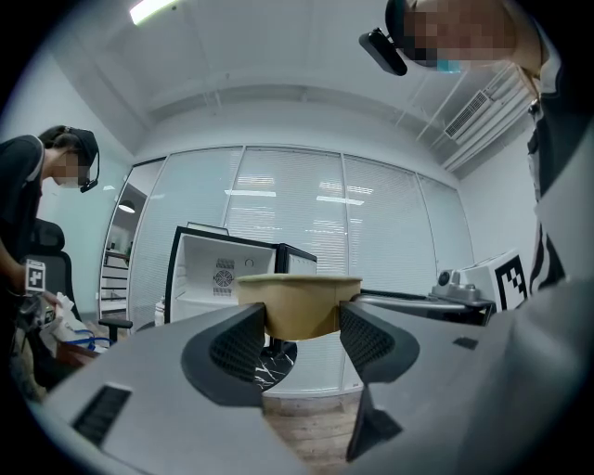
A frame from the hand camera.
> Distance from camera: which is greater, the surface at [268, 137] or the container at [299, 305]?
The surface at [268, 137].
> Distance from camera: which is greater, the surface at [368, 139] or the surface at [215, 248]?
The surface at [368, 139].
> Distance from camera: which is greater, the small fridge at [215, 278] or the surface at [366, 159]?
The surface at [366, 159].
> Distance from camera: which is greater, the surface at [218, 221] or the surface at [210, 282]?
The surface at [218, 221].
> What depth would a depth sensor at the camera report for the surface at [172, 226]?
Roughly 108.3 centimetres.
> need distance the small fridge at [215, 278] to the container at [299, 305]
Roughly 69.8 centimetres.
> How far would I have to move to get from the surface at [366, 159] to the surface at [268, 137] in a straight line?
Roughly 118.7 centimetres.
